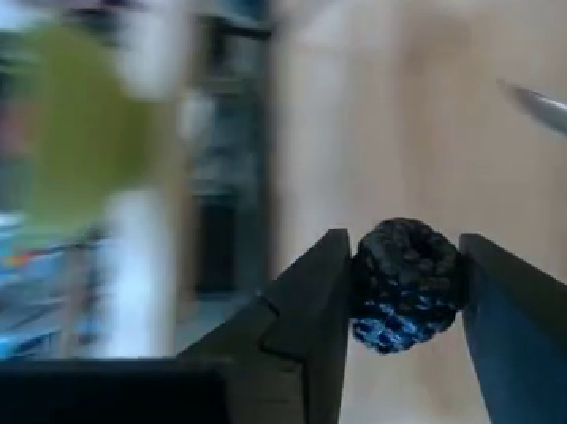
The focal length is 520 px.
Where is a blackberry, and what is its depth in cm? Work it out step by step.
Pixel: (407, 269)
Endpoints: (408, 219), (408, 348)
Size in the image = 348 - 219 = 129 px
Actual size ≈ 2.5 cm
Distance = focal length * actual size / size in the image = 520 * 2.5 / 129 = 10.1 cm
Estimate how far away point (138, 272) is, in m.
0.322
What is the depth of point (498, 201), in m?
0.274
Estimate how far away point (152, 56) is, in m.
0.373
